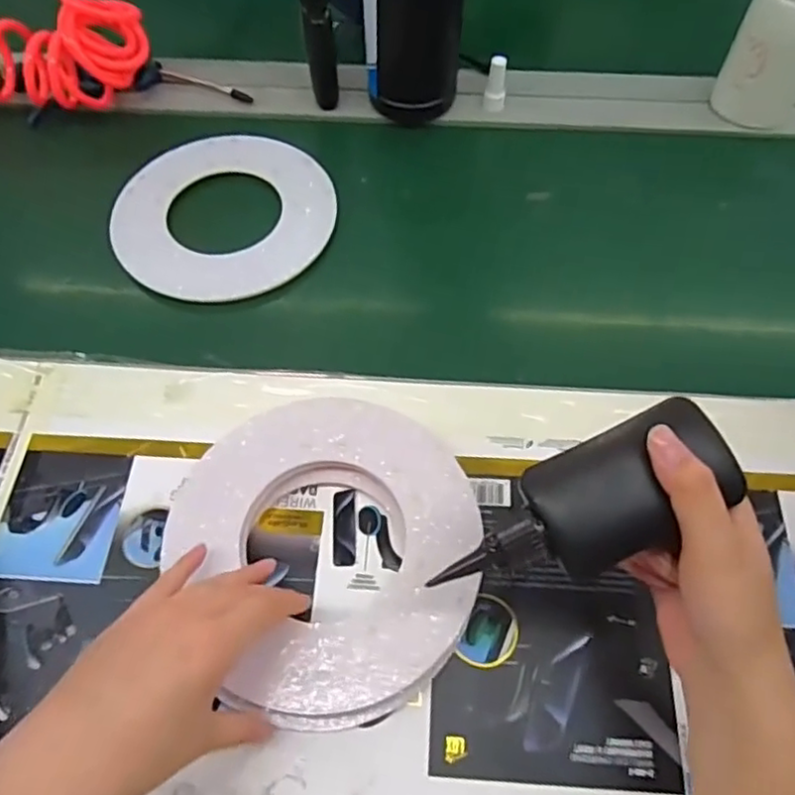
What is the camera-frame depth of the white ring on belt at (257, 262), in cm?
58.5
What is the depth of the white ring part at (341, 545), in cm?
41.9
